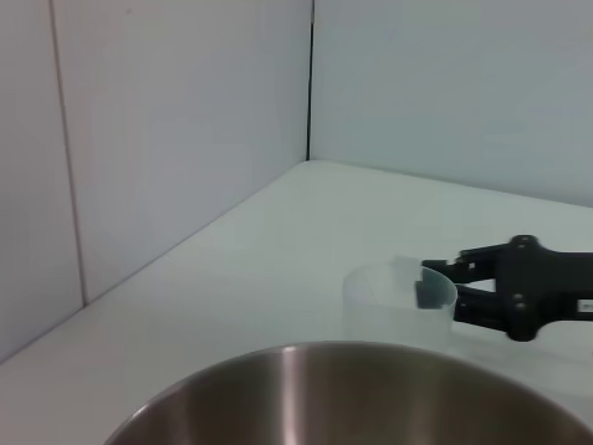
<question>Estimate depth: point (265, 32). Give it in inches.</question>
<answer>about 30 in</answer>
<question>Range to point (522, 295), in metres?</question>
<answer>about 0.45 m</answer>
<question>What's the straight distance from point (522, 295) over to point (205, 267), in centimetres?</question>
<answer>about 29 cm</answer>
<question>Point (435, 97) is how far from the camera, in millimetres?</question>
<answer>about 817 mm</answer>
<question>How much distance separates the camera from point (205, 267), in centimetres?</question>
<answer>about 65 cm</answer>
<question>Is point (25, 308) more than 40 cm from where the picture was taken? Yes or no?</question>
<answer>yes</answer>
